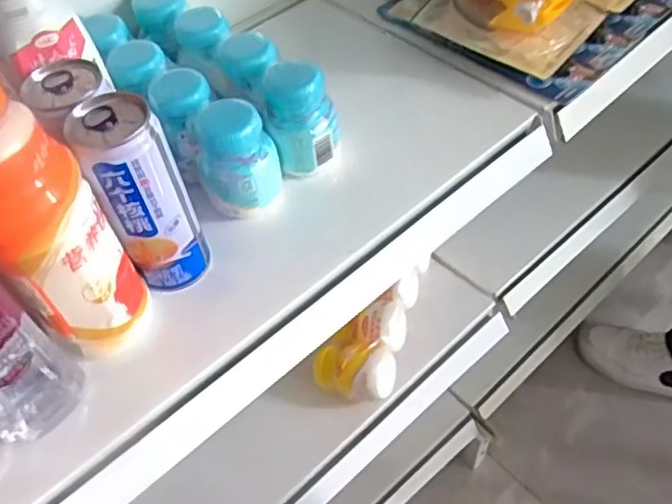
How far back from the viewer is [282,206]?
0.497m

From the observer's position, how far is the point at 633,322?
1315 millimetres

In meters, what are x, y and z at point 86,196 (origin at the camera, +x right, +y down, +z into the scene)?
(-0.134, -0.030, 0.339)

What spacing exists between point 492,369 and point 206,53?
2.279ft

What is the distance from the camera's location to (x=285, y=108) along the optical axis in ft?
1.482

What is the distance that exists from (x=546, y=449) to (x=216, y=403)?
2.562 feet

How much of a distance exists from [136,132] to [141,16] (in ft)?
0.738

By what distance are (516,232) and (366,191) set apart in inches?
20.47

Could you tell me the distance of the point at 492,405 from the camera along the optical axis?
97.8 centimetres

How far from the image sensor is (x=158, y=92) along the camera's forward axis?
452 millimetres

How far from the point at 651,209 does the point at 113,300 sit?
1.017 m

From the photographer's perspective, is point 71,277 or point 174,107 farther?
point 174,107

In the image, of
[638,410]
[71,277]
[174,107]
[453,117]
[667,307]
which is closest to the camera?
[71,277]

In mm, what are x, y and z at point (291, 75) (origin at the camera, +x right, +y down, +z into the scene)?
(-31, -125, 445)

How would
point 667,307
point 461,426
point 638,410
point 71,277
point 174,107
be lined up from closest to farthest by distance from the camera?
point 71,277
point 174,107
point 461,426
point 638,410
point 667,307

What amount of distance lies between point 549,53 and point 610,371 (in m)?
0.768

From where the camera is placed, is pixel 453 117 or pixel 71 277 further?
pixel 453 117

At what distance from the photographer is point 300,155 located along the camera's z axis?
0.470 meters

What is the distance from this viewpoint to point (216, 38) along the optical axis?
48.8cm

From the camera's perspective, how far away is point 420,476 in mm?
953

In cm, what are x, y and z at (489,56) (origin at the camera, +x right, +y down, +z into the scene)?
(13.0, -16.6, 53.4)

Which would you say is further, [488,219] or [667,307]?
[667,307]

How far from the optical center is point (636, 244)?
113.4cm
